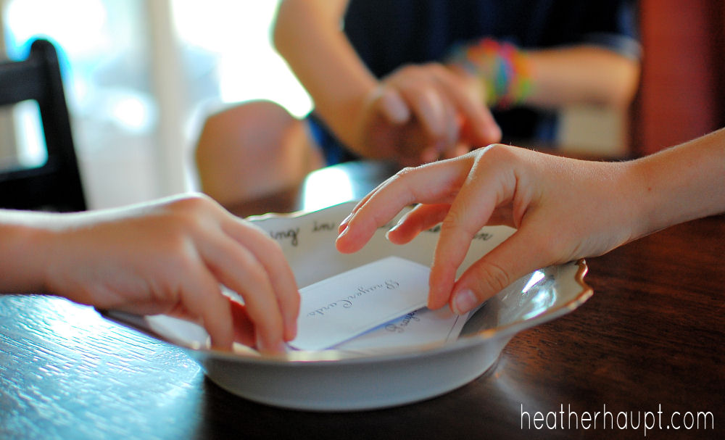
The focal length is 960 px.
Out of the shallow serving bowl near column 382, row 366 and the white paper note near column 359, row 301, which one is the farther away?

white paper note

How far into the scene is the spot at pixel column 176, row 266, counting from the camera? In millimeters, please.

413

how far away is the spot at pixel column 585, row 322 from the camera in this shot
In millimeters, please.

483

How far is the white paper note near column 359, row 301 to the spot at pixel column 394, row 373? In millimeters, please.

81

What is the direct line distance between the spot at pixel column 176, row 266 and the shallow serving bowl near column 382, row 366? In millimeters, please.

98

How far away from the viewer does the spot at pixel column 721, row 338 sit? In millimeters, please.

460

